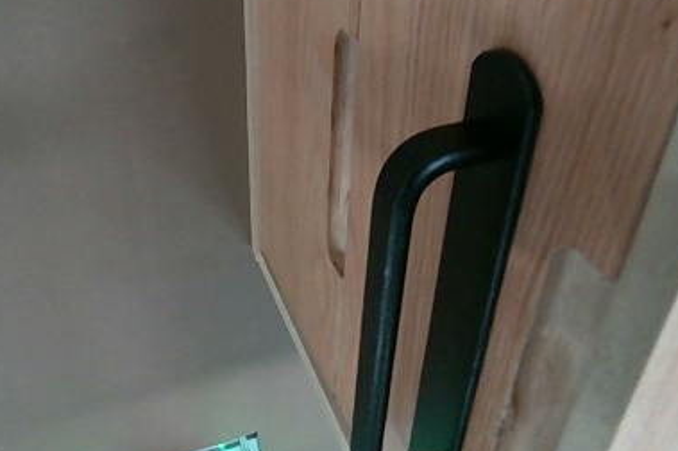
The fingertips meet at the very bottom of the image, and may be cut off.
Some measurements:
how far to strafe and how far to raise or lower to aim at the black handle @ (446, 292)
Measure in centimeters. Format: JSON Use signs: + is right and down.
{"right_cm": 7.6, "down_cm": -1.6}

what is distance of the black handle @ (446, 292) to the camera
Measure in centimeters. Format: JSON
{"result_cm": 22.6}

